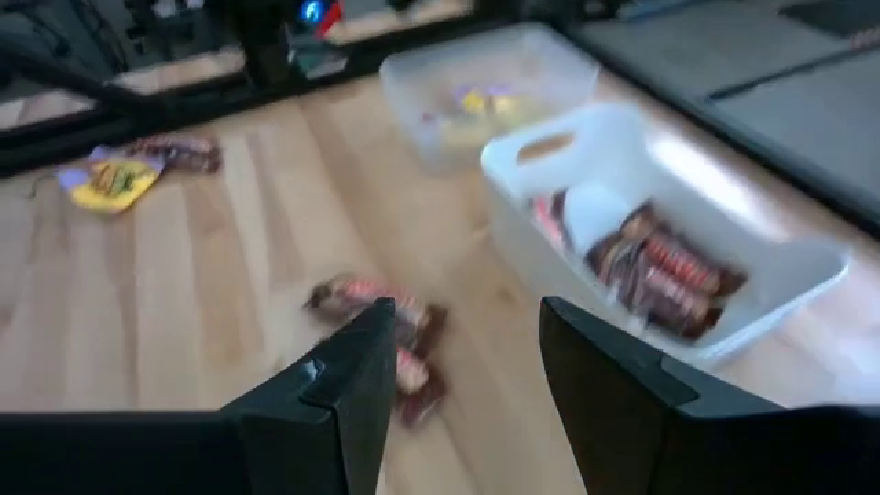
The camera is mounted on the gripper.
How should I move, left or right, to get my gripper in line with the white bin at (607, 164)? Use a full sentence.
Horizontally, the white bin at (607, 164) is offset from the gripper to the right.
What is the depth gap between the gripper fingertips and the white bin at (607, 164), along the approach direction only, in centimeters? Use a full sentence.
The remaining forward travel before the fingers are even with the white bin at (607, 164) is 28.6 centimeters.
